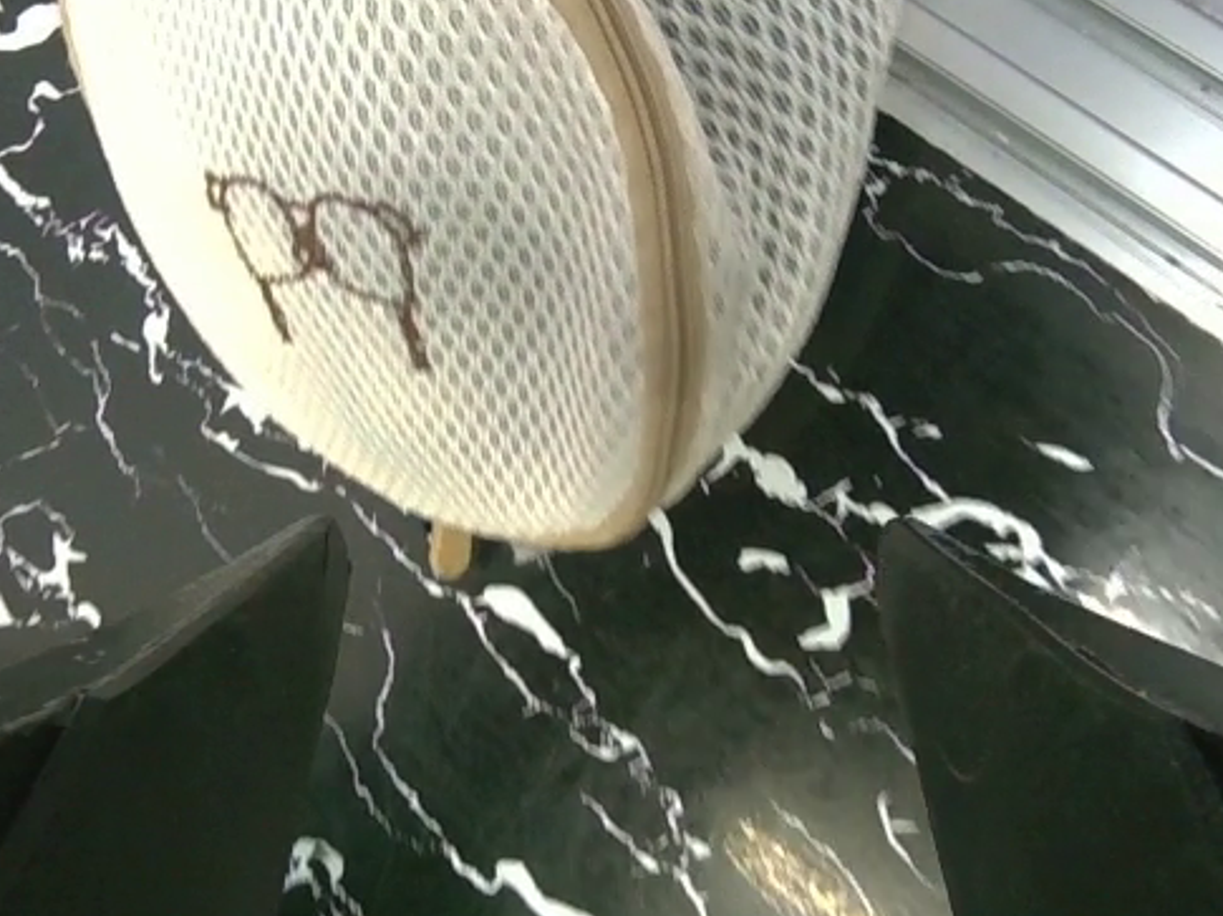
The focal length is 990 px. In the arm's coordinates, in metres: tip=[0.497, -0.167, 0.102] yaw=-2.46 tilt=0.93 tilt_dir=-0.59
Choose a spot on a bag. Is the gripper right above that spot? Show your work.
Bag: pixel (480, 94)
Going straight down, the gripper lands at: (744, 497)
Offset right in the picture: about -0.015 m
Offset up in the picture: about 0.067 m
Picture right, in the arm's axes = (cos(yaw), sin(yaw)) = (cos(-2.46), sin(-2.46)) = (-0.777, -0.630)
Picture up, in the arm's axes = (-sin(yaw), cos(yaw)) = (0.630, -0.777)
Move = offset right * picture right + offset up * picture up = -0.015 * (-0.777, -0.630) + 0.067 * (0.630, -0.777) = (0.054, -0.043) m
Goal = tip + move = (0.497, -0.167) + (0.054, -0.043) = (0.551, -0.210) m
Length of the move = sqrt(0.054^2 + (-0.043)^2) = 0.069 m
Lined up (within 0.02 m)? 0.069 >= 0.02, so no
